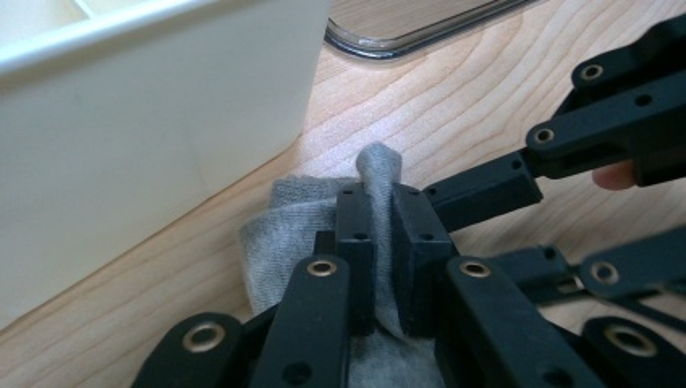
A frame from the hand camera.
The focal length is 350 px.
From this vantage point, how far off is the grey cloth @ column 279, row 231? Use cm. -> approx. 14.8 cm
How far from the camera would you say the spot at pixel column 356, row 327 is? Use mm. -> approx. 81 mm
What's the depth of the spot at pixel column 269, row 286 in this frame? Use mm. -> approx. 123 mm
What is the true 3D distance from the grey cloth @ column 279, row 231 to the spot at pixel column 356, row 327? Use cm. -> approx. 7.5 cm
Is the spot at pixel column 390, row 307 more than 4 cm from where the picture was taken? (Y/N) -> Y
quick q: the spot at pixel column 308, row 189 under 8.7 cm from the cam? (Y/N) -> N
